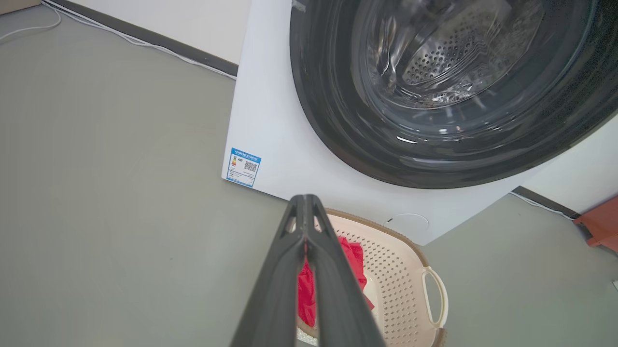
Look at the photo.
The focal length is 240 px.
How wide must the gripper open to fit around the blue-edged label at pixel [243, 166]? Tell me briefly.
6.5 cm

